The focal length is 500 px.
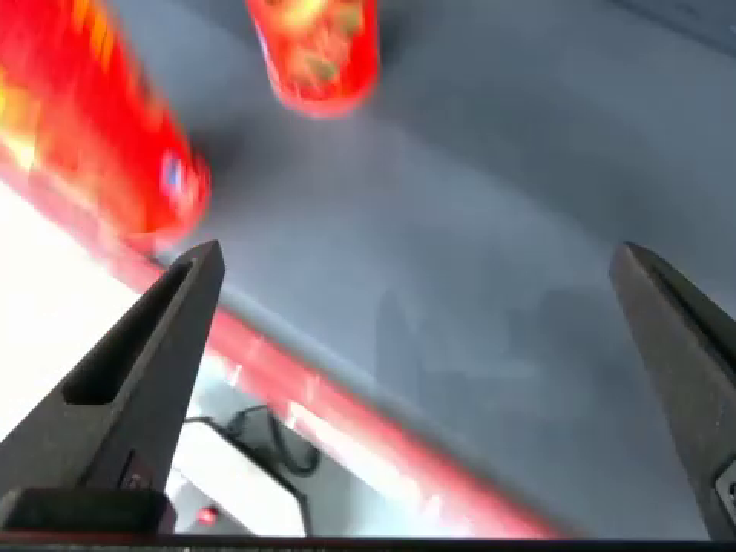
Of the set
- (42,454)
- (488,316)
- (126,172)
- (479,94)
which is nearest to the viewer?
(42,454)

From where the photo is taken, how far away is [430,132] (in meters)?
0.296

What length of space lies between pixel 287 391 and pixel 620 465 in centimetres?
16.5

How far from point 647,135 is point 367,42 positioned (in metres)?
0.175

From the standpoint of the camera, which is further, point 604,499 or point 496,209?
point 496,209

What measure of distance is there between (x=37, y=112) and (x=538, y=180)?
23.9cm

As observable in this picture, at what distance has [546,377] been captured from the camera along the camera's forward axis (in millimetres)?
246

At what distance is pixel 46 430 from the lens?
7.4 centimetres

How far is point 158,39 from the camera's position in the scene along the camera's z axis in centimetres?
32.2

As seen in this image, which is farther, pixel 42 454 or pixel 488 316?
pixel 488 316

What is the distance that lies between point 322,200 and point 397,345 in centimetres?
9.2

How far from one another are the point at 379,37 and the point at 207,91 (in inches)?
4.46

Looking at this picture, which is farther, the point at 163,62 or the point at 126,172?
the point at 163,62

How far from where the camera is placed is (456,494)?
0.238 metres

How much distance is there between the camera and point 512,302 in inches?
10.23

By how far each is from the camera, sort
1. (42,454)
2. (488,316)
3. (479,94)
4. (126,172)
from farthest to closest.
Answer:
(479,94)
(488,316)
(126,172)
(42,454)

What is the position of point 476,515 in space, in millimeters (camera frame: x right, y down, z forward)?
(51, 114, 236)

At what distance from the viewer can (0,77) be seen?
0.503 ft

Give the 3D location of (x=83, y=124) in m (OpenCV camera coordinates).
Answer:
(-0.104, -0.055, 0.183)

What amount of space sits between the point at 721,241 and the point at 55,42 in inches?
12.59

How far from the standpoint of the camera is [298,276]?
0.264m

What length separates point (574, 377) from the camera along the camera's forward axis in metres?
0.246

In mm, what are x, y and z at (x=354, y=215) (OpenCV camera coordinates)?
(-7, -33, 277)
